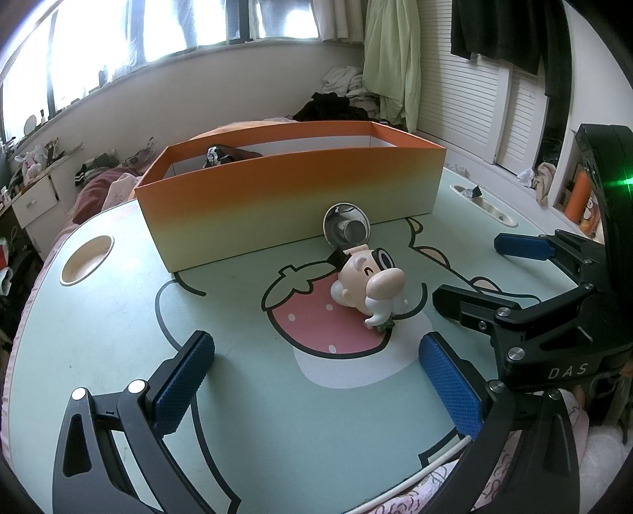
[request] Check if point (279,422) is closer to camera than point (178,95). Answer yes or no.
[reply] Yes.
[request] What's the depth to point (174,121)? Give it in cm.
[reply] 102.9 cm.
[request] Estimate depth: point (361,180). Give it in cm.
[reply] 16.4 cm.
